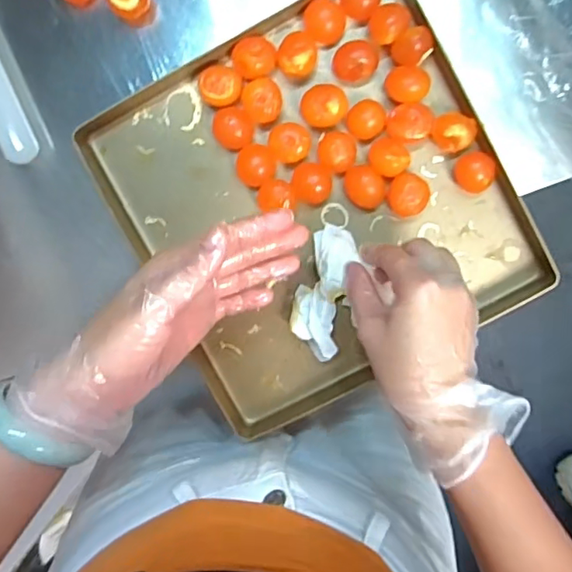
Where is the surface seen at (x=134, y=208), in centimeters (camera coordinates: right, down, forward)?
(-12.3, -6.4, 45.3)

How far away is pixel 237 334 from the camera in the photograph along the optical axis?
47.0 cm

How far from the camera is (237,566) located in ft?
1.152

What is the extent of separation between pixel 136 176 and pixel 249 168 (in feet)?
0.316

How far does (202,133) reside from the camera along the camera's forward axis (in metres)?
0.441

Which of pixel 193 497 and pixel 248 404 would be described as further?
pixel 248 404

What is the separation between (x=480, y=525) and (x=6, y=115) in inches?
17.34

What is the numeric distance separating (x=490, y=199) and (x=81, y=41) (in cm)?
35.3

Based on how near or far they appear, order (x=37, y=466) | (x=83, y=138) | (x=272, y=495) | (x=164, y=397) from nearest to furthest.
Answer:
1. (x=37, y=466)
2. (x=272, y=495)
3. (x=83, y=138)
4. (x=164, y=397)

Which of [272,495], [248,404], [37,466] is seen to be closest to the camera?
[37,466]

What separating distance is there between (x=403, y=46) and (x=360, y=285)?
18.4cm

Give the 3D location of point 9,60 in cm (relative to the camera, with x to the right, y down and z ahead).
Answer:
(-22.7, -18.6, 44.6)

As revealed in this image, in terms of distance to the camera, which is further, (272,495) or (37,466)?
(272,495)

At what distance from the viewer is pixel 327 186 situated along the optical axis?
0.431m

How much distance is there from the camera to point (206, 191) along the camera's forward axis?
45.2 centimetres

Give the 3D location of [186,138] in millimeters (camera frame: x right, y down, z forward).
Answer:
(-80, -120, 444)

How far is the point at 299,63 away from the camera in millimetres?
404

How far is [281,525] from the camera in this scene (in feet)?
1.227

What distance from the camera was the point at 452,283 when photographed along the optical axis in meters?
0.336

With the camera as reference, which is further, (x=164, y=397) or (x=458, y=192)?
(x=164, y=397)

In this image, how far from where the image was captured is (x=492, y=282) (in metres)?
0.447

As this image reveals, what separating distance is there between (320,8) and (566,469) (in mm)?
1332

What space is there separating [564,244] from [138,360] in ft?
4.023
